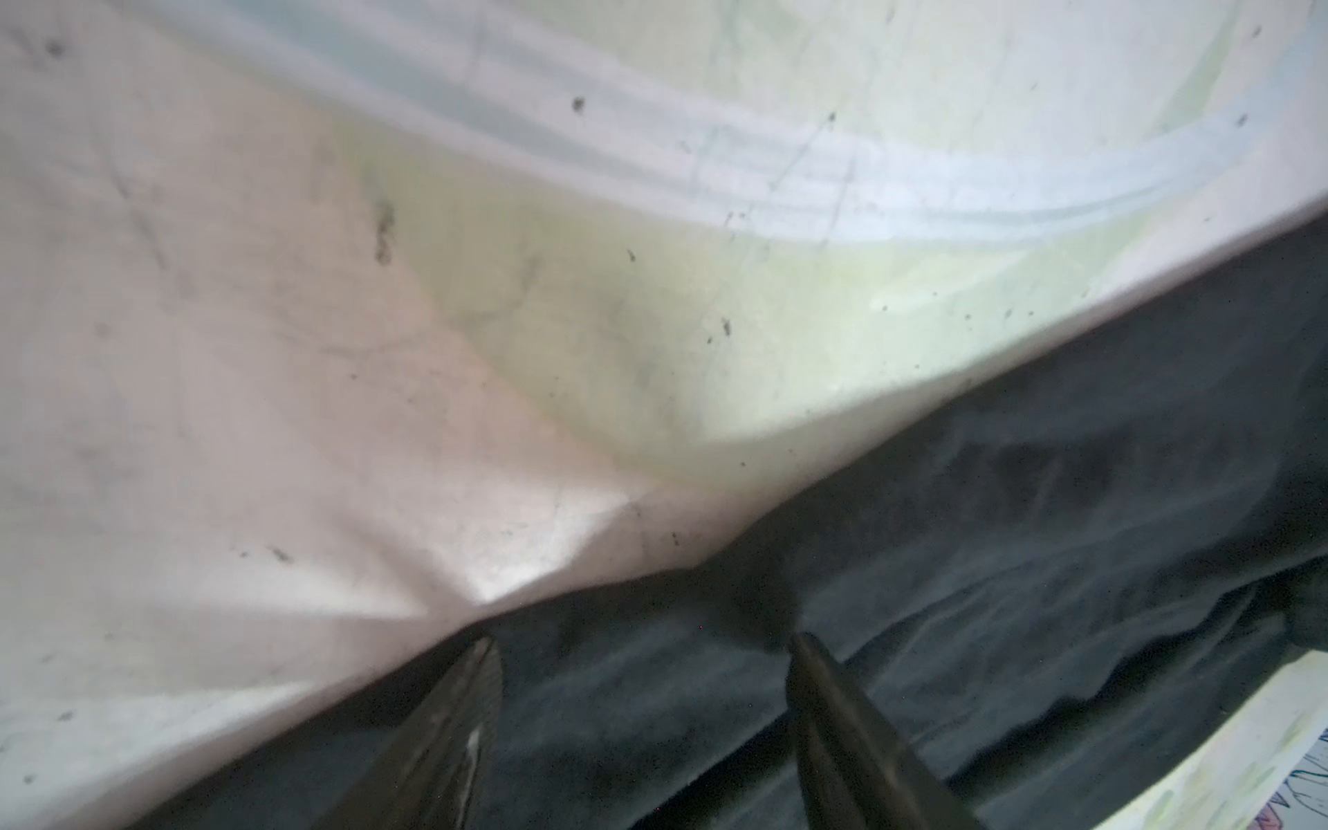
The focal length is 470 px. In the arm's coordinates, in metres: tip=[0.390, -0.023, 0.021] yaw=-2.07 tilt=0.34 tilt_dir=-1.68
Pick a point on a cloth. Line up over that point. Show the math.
Cloth: at (1164, 479)
Spot straight below the gripper: (630, 632)
Error right in the image ≈ 0.163 m
Error up in the image ≈ 0.013 m
Image right, in the arm's axes = (cos(yaw), sin(yaw)) = (cos(-2.07), sin(-2.07)) = (-0.479, -0.878)
Image up, in the arm's axes = (-sin(yaw), cos(yaw)) = (0.878, -0.479)
Move = error right × image right + error up × image up = 0.163 × (-0.479, -0.878) + 0.013 × (0.878, -0.479) = (-0.067, -0.149) m
Target = tip + move = (0.390, -0.023) + (-0.067, -0.149) = (0.323, -0.172) m
Length of the move = √((-0.067)² + (-0.149)²) = 0.163 m
Lined up to begin with (within 0.02 m)? 0.163 ≥ 0.02, so no
